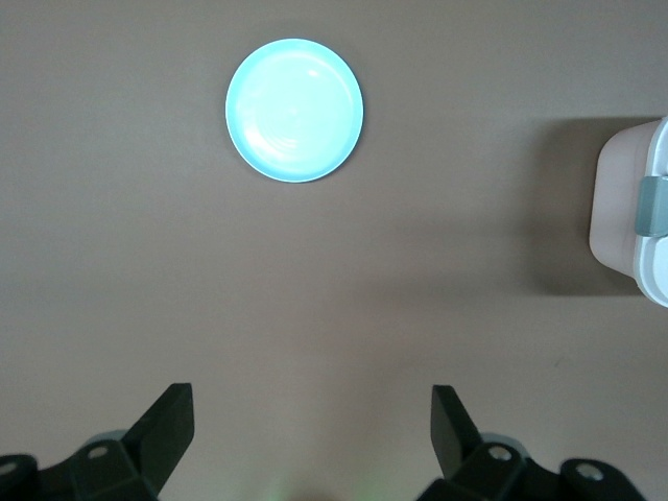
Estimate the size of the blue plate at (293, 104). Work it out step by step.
True size ~ 18.7 cm
Edge pixels: (294, 39), (294, 182)
Size in pixels = 182 - 39 = 143 px
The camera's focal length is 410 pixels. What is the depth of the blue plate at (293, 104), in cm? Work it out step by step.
Distance from the camera = focal length * true size / size in pixels = 410 * 18.7 / 143 = 53.6 cm
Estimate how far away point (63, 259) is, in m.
0.60
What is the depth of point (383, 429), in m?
0.66
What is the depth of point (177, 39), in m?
0.55
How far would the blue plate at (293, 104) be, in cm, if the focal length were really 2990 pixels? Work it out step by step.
Distance from the camera = focal length * true size / size in pixels = 2990 * 18.7 / 143 = 391.0 cm
